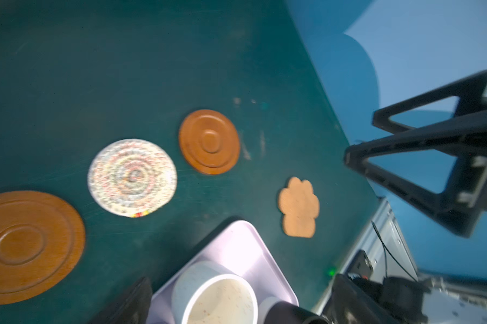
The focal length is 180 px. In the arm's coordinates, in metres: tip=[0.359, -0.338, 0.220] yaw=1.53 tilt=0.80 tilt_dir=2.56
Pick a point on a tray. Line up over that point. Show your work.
Tray: pixel (237, 249)
Going straight down, the gripper lands at: (175, 241)
Gap right in the image ≈ 0.106 m
Gap up in the image ≈ -0.020 m
Image right, in the arm's axes = (cos(yaw), sin(yaw)) = (cos(1.53), sin(1.53)) = (0.041, 0.999)
Image up, in the arm's axes = (-sin(yaw), cos(yaw)) = (-0.999, 0.041)
Move = gap right × image right + gap up × image up = 0.106 × (0.041, 0.999) + (-0.020) × (-0.999, 0.041) = (0.024, 0.105) m
New position = tip + move = (0.359, -0.338) + (0.024, 0.105) = (0.383, -0.233) m
Length of the move = √(0.024² + 0.105²) = 0.108 m
Already lined up (within 0.02 m)? 0.108 ≥ 0.02, so no
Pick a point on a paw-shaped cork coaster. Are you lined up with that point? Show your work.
Paw-shaped cork coaster: pixel (299, 205)
Going straight down, the gripper lands at: (175, 241)
Gap right in the image ≈ 0.254 m
Gap up in the image ≈ 0.053 m
Image right, in the arm's axes = (cos(yaw), sin(yaw)) = (cos(1.53), sin(1.53)) = (0.041, 0.999)
Image up, in the arm's axes = (-sin(yaw), cos(yaw)) = (-0.999, 0.041)
Move = gap right × image right + gap up × image up = 0.254 × (0.041, 0.999) + 0.053 × (-0.999, 0.041) = (-0.043, 0.256) m
New position = tip + move = (0.359, -0.338) + (-0.043, 0.256) = (0.316, -0.082) m
Length of the move = √((-0.043)² + 0.256²) = 0.260 m
Lined up (within 0.02 m)? 0.260 ≥ 0.02, so no
